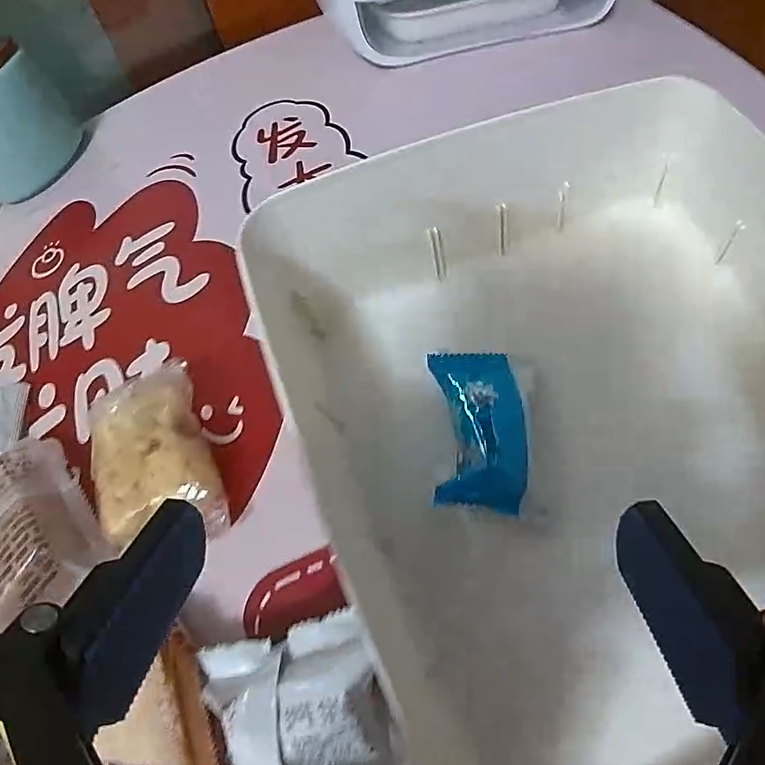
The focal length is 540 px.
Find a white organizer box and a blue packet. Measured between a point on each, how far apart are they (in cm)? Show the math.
White organizer box: at (724, 355), depth ≈ 24.7 cm
Blue packet: at (484, 395), depth ≈ 22.9 cm
Offset in the image plane ≈ 13.3 cm
Depth offset = 24.7 - 22.9 = 1.8 cm
Total distance = sqrt(offset in the image plane^2 + depth offset^2) = sqrt(13.3^2 + 1.8^2) = 13.4 cm
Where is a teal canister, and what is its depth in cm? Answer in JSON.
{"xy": [13, 129], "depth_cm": 34.0}
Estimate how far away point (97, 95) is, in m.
0.48
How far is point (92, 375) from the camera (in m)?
0.29
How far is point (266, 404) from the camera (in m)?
0.27
